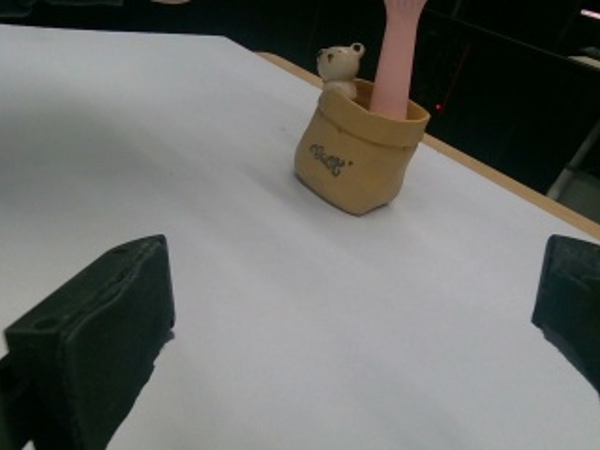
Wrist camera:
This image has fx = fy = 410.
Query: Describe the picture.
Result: A tan sack-shaped holder with a small bear figure and a pink utensil in it stands on a white table, with dark gripper jaws at the left and right edges.
Query: Ranking the point at (199,218) and the point at (263,81) by distance from the camera, which comes out farther?
Result: the point at (263,81)
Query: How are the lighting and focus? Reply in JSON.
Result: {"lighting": "dim, with a dark background", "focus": "slightly soft"}
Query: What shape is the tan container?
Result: It is shaped like a small open sack with a folded rim.
Query: Work out how far the holder at (355,156) is from the camera's viewpoint.
Result: approx. 27.4 centimeters
Query: For this photo, is the point at (330,90) or the point at (287,417) closer to the camera?
Result: the point at (287,417)
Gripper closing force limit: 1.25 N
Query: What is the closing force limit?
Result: 1.25 N
